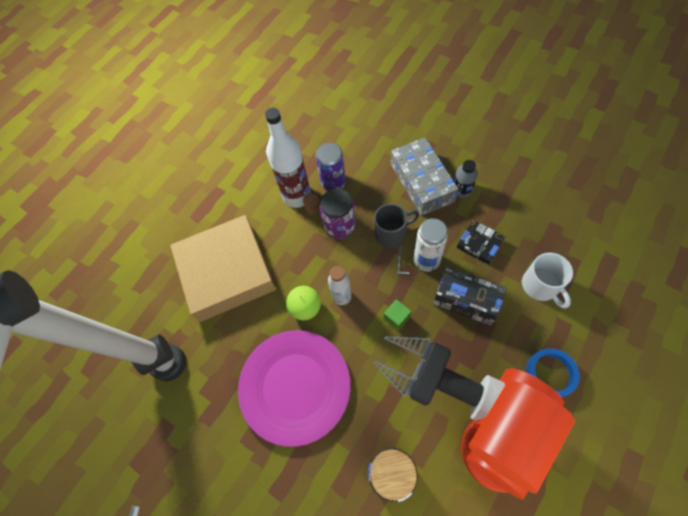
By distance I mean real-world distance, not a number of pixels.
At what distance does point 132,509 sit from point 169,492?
0.359 m

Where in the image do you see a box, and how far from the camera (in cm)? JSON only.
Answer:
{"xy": [481, 242], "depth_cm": 106.6}

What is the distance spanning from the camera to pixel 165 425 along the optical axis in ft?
3.165

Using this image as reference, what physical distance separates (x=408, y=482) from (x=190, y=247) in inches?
27.44

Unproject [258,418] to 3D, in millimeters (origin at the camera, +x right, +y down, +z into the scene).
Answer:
(-177, 336, 945)

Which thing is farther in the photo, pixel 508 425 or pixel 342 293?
pixel 342 293

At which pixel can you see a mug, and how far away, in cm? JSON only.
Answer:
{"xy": [549, 274], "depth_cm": 104.3}

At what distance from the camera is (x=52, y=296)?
1.116 meters

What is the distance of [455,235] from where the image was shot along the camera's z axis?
1106 millimetres

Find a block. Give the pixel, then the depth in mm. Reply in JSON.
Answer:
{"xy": [397, 314], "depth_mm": 988}

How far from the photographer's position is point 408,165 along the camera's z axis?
113.1cm

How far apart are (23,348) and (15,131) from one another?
706 millimetres

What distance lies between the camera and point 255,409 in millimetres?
954

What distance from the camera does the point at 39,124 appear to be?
1.368m

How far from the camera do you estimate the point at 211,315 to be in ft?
3.457

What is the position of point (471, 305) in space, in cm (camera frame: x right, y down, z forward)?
(26.8, 9.9, 95.6)

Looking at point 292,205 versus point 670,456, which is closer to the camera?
point 670,456

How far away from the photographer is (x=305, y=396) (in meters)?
0.966

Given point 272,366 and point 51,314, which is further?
point 272,366

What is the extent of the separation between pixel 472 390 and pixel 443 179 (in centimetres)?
52.3
